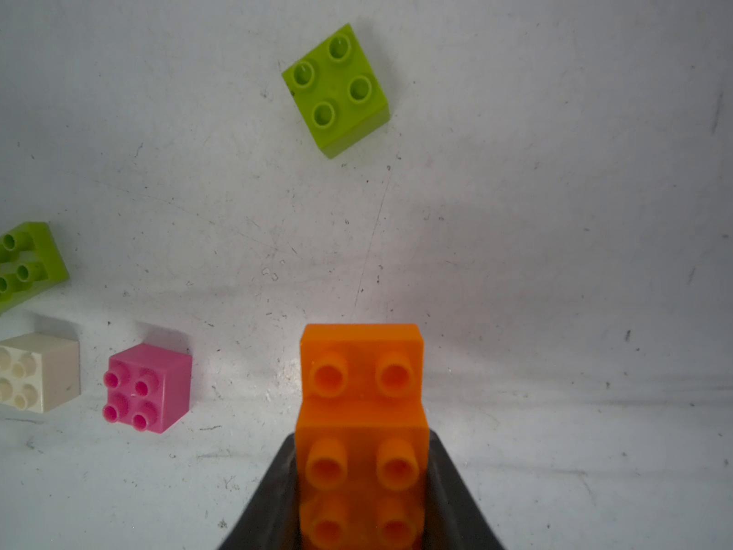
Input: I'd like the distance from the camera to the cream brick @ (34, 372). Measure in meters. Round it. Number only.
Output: 0.16
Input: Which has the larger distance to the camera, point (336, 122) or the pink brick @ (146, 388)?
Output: pink brick @ (146, 388)
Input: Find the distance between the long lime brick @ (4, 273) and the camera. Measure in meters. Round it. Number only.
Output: 0.16
